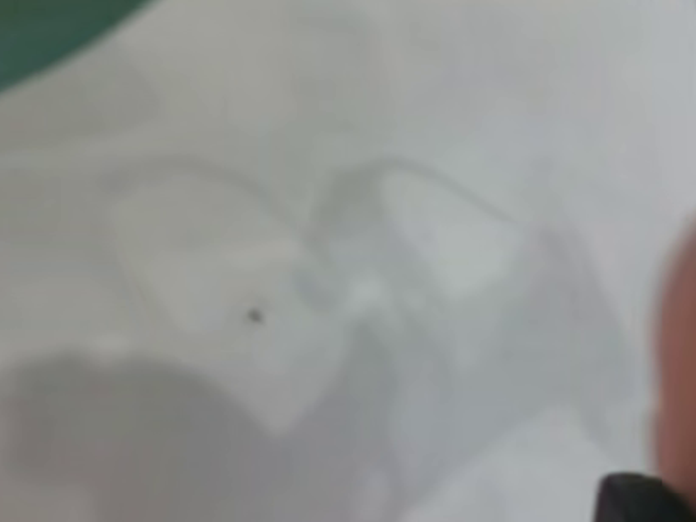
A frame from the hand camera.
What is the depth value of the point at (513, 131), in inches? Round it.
20 in.

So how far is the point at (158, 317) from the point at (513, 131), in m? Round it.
0.25 m.

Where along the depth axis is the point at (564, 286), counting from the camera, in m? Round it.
0.51 m.

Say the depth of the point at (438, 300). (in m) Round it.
0.44 m.

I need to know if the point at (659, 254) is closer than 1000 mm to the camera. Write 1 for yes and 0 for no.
1

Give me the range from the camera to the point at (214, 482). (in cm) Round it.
33 cm.

